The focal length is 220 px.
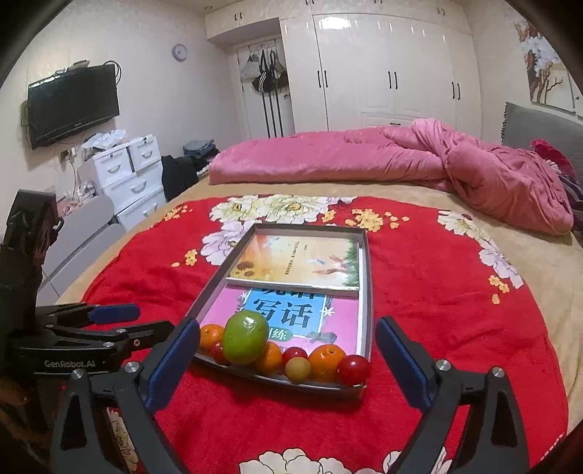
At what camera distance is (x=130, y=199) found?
115.6cm

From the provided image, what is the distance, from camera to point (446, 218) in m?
0.422

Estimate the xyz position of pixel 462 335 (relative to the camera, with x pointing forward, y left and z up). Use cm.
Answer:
(21.0, -22.3, -10.3)

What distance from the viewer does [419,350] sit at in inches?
3.00

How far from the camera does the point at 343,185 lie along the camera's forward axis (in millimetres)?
693

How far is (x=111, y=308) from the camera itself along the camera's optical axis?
0.546 feet

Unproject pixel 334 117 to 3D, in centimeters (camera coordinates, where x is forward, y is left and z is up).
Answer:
(219.3, -52.4, 158.3)

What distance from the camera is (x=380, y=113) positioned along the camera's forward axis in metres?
2.006

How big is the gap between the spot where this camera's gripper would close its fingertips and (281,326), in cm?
15.5

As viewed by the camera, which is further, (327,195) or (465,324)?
(327,195)

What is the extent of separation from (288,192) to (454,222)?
0.482m

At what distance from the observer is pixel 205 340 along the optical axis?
0.739 ft

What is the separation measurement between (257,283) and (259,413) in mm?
190

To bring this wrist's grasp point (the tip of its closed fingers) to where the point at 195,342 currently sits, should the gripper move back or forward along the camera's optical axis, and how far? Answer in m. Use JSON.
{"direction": "back", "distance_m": 0.025}

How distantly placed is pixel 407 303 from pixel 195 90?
114.97 inches

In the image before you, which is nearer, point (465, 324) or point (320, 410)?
point (320, 410)

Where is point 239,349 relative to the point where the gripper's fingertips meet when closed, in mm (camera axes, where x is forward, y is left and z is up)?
(55, 45, -47)

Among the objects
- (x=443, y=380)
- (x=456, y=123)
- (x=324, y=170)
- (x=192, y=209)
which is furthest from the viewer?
(x=456, y=123)

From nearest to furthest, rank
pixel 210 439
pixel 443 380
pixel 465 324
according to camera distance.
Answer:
pixel 443 380 < pixel 210 439 < pixel 465 324

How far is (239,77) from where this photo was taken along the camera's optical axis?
8.297 feet

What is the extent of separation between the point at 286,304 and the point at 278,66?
3413mm

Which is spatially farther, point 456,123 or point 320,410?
point 456,123

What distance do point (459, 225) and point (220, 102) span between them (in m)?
3.166

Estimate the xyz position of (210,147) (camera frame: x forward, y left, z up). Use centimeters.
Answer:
(201.4, 81.2, 111.1)

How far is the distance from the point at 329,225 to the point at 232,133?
10.198 ft

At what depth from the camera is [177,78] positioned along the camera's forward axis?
1.641m

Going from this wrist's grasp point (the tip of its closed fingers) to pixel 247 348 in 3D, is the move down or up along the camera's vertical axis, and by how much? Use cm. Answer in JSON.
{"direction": "down", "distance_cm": 4.7}
